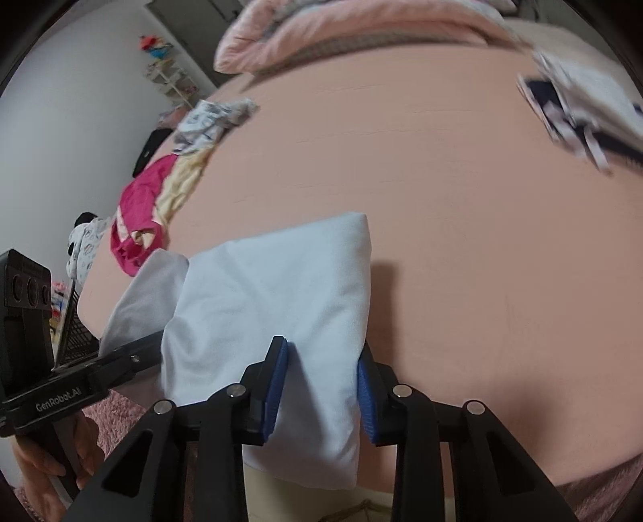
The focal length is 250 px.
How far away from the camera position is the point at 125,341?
147 millimetres

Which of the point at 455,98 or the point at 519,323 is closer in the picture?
the point at 519,323

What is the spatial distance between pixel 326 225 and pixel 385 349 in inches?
3.40

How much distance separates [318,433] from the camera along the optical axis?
0.326 ft

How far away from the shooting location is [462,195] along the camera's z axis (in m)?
0.174

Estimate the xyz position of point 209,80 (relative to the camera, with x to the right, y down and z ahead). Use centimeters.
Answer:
(-103.2, -184.1, 156.9)

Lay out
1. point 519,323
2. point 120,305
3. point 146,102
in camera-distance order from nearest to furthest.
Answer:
point 519,323
point 120,305
point 146,102

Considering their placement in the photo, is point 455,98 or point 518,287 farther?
point 455,98

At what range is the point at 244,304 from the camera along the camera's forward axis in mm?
147

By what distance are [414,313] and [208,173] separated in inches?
16.90

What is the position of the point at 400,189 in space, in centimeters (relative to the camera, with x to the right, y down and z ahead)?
(7.1, -7.9, 20.2)

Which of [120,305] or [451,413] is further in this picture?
[120,305]

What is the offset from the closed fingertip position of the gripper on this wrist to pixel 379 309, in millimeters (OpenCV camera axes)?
(38, -15, 36)

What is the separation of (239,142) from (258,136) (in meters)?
0.053

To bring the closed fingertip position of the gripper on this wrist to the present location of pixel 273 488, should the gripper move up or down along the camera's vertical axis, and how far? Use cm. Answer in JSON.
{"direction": "down", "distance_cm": 12.0}

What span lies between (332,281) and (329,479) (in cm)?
10.4

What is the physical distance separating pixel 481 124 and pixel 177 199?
1.580 ft

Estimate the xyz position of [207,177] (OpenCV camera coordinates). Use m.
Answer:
(-0.208, -0.185, 0.392)

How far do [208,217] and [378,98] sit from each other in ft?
1.009

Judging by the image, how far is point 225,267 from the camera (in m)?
0.166

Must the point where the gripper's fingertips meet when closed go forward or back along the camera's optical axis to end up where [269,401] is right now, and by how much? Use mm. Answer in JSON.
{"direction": "back", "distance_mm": 54}

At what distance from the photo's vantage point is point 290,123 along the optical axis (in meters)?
0.354

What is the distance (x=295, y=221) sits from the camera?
237 mm

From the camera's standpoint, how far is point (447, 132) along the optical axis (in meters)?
0.210

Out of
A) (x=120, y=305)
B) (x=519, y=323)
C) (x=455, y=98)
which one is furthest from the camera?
(x=455, y=98)

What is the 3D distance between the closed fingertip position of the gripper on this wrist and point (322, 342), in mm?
16

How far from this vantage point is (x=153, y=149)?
1.367 metres
